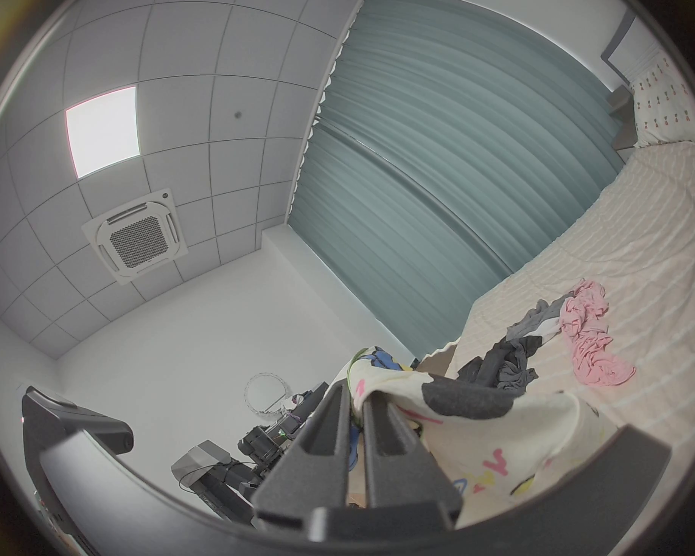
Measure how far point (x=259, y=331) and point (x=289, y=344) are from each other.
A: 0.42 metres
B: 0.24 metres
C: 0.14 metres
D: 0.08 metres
A
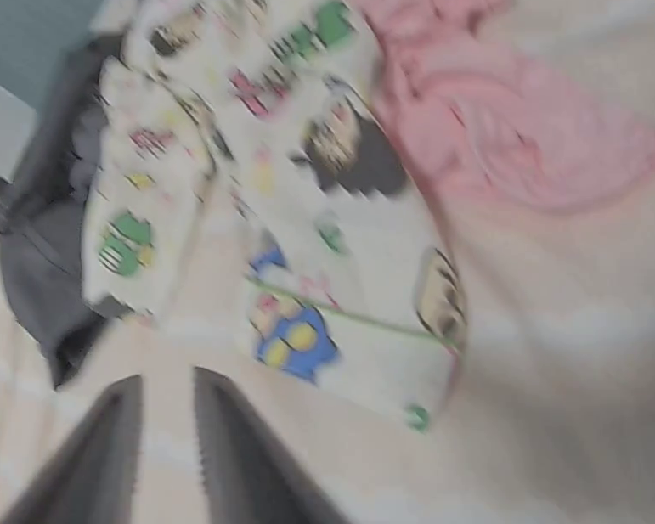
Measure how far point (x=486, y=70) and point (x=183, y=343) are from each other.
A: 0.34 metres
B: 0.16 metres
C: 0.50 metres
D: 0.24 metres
D
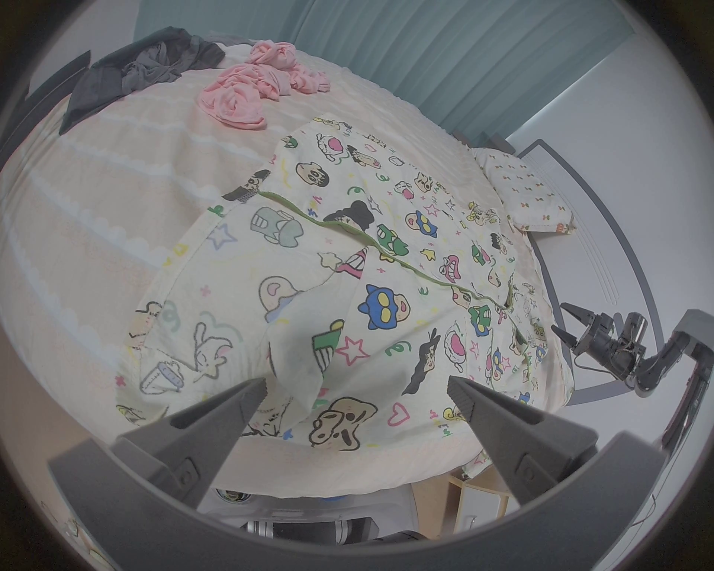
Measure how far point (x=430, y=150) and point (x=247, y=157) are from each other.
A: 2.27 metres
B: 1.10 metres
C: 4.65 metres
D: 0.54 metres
D
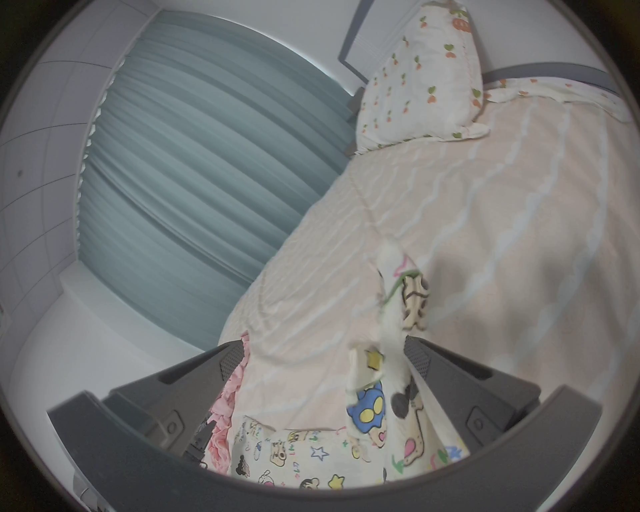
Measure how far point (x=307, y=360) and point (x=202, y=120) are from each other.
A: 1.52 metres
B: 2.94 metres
A
